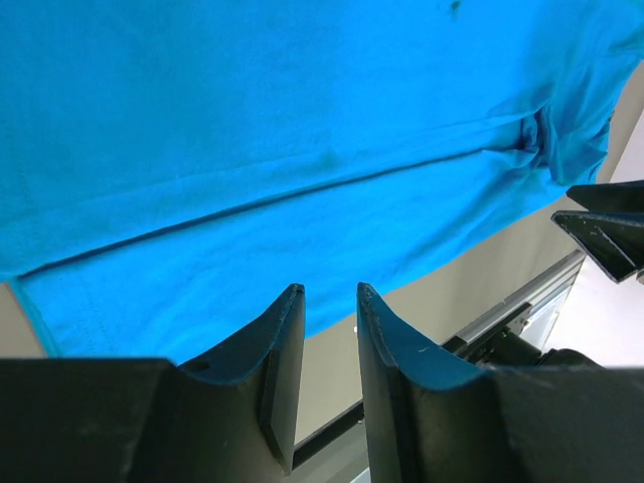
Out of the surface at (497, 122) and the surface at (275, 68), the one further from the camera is the surface at (497, 122).
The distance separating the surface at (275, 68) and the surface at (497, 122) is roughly 22 centimetres.
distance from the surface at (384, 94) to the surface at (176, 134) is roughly 13 centimetres
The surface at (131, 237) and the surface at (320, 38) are 13 centimetres apart.
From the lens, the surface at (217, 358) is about 8 centimetres away.
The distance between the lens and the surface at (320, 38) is 19 centimetres.
